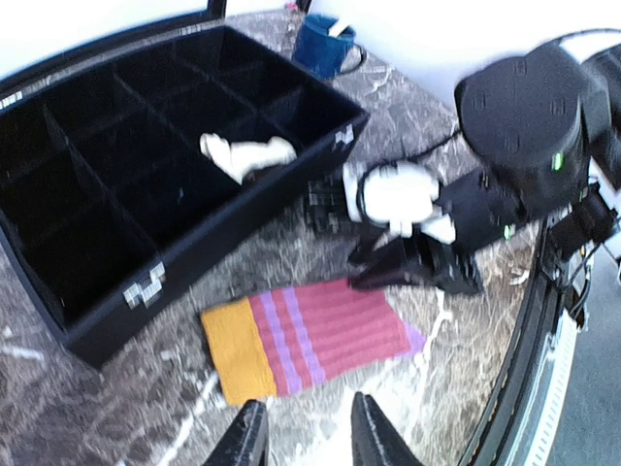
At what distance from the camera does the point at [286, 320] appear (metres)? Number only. 0.253
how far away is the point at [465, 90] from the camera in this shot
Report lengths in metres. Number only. 0.127
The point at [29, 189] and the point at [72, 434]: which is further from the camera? point at [29, 189]
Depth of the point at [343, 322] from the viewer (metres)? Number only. 0.269
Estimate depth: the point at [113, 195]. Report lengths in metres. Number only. 0.221
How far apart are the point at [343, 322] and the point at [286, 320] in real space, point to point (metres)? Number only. 0.049
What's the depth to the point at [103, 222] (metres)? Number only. 0.227
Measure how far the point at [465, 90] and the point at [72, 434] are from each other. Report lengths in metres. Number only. 0.318
